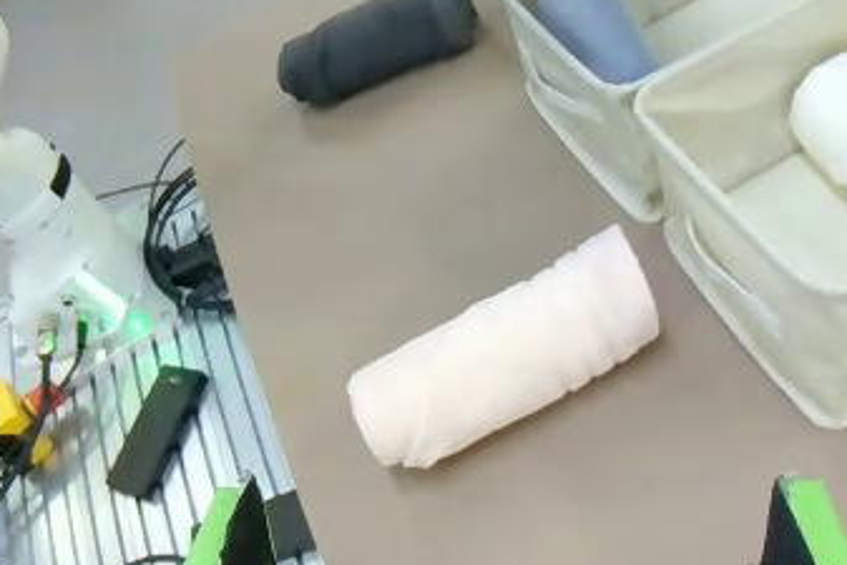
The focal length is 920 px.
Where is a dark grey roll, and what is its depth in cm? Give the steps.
Pixel: (410, 26)
Edge pixels: (279, 81), (470, 4)
Size in pixels = √((470 − 279)² + (81 − 4)²) = 206 px
Actual size ≈ 20.5 cm
Distance from the camera = focal length × actual size ÷ size in pixels = 920 × 20.5 ÷ 206 = 91.6 cm
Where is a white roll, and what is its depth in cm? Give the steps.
Pixel: (524, 347)
Edge pixels: (364, 438), (644, 279)
Size in pixels = √((644 − 364)² + (438 − 279)²) = 322 px
Actual size ≈ 21.0 cm
Distance from the camera = focal length × actual size ÷ size in pixels = 920 × 21.0 ÷ 322 = 60.0 cm
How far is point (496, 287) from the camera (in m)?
0.714
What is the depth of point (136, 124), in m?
2.633
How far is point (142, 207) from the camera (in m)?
1.186
